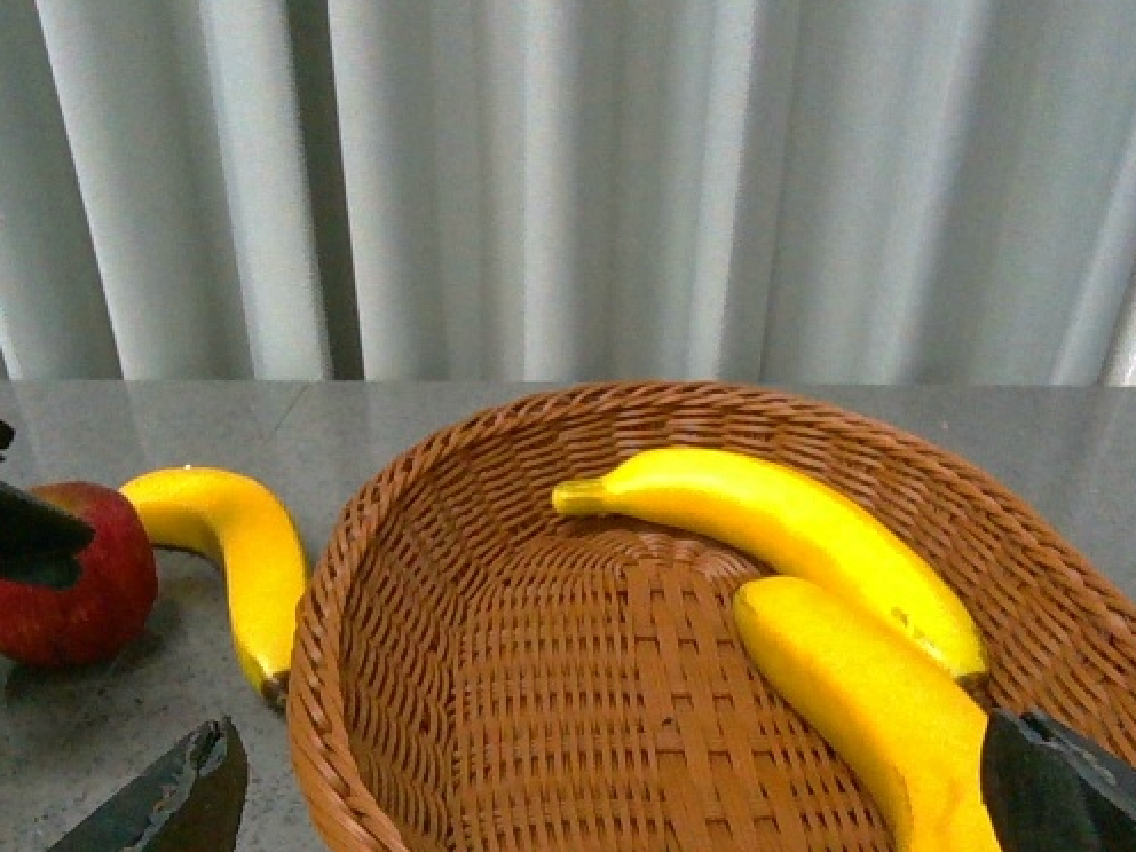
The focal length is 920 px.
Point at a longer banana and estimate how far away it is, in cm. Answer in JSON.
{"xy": [752, 505], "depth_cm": 38.6}
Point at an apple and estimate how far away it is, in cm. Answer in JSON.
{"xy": [40, 626], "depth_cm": 33.6}
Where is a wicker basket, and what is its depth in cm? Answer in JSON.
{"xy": [553, 775], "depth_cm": 29.5}
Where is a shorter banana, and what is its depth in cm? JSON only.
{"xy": [223, 516], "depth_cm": 40.1}
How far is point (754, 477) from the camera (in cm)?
39.3
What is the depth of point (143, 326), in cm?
63.4
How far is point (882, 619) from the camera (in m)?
0.32
